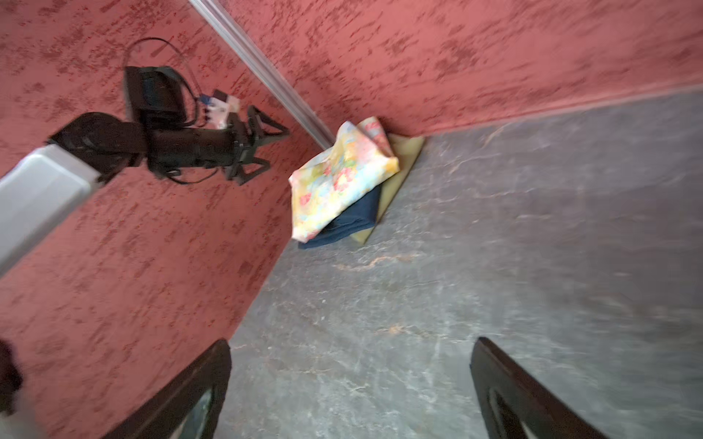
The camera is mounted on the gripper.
Is the surface at <218, 184> located more distant from the camera compared to the surface at <411, 210>?
Yes.

Give me the depth of the surface at <60, 403>. Answer in centimeters.
46.0 cm.

camera to the surface at <351, 366> distance pls
Answer in centimeters.
34.5 cm.

Is the surface at <331, 349> in excess of 30 cm from the lens?
Yes.

